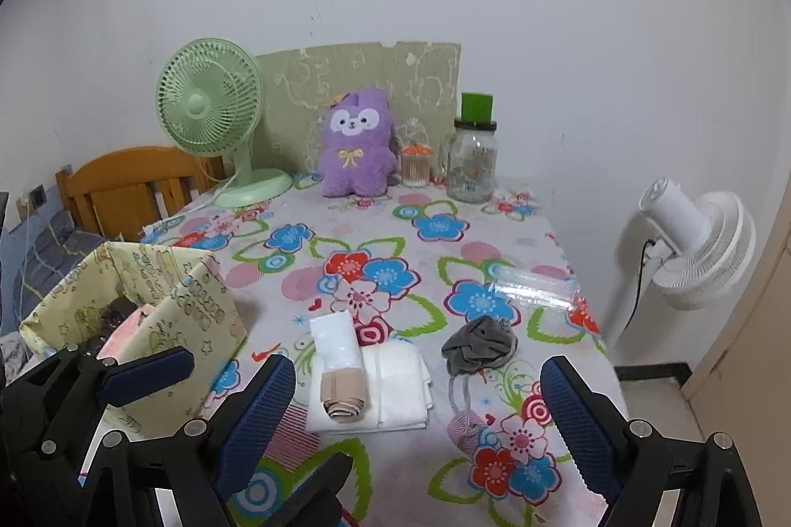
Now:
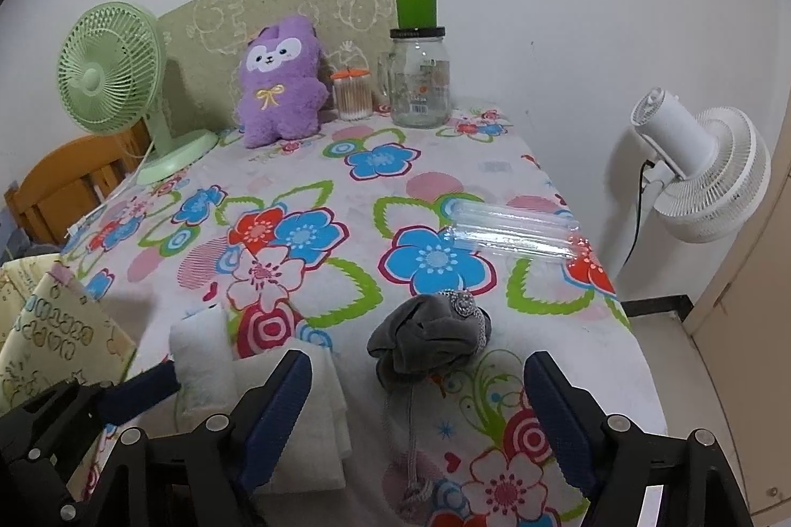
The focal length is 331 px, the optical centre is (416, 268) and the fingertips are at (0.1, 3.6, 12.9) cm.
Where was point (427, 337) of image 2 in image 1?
[486, 338]
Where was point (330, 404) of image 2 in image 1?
[420, 377]
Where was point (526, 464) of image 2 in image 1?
[534, 425]
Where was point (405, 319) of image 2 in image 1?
[473, 328]
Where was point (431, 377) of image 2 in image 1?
[478, 371]
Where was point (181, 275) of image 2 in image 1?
[284, 289]
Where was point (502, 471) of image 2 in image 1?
[520, 427]
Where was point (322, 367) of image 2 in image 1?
[417, 355]
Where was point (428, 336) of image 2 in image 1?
[487, 337]
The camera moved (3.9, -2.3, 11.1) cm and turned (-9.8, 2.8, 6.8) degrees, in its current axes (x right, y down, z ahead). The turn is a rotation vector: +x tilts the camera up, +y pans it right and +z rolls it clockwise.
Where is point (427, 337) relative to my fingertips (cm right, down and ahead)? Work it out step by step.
Match in image 1: (486, 338)
Lens distortion: small
Corrected for the turn = (486, 338) rotated by (9.8, -2.8, -6.8) degrees = (472, 273)
Shift in y = 273 - 337 = -64 px
Pixels from centre = 273 - 268 = 5 px
Depth = (focal length · move down - pixels from centre · move ahead) / shift = (331 · (-2.3) - 5 · 11.1) / (-64) = (-761.3 - 55.5) / (-64) = -816.8 / (-64) = 12.8 cm
Right of the camera = (x - centre x) · depth / focal length = (427 - 416) · 12.8 / 331 = 0.4 cm
Down from the camera = (y - centre y) · depth / focal length = (337 - 268) · 12.8 / 331 = 2.7 cm
From the fingertips = (right, down, depth) - fingertips = (0.4, 2.7, 12.8) - (0.1, 3.6, 12.9) = (0.3, -0.9, -0.1) cm
Between the fingers? yes
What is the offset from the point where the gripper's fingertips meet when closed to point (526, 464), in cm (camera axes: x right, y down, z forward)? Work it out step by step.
Match in image 1: (534, 425)
Lens distortion: large, but it mostly cancels out here
Corrected for the turn = (534, 425) rotated by (9.8, -2.8, -6.8) degrees = (523, 346)
Shift in y = 346 - 464 = -118 px
Pixels from centre = 346 - 268 = 78 px
Depth = (focal length · move down - pixels from centre · move ahead) / shift = (331 · (-2.3) - 78 · 11.1) / (-118) = (-761.3 - 865.8) / (-118) = -1627.1 / (-118) = 13.8 cm
Right of the camera ≈ 5.5 cm
Down from the camera ≈ 9.8 cm
From the fingertips = (right, down, depth) - fingertips = (5.5, 9.8, 13.8) - (0.1, 3.6, 12.9) = (5.4, 6.2, 0.9) cm
Between the fingers? no
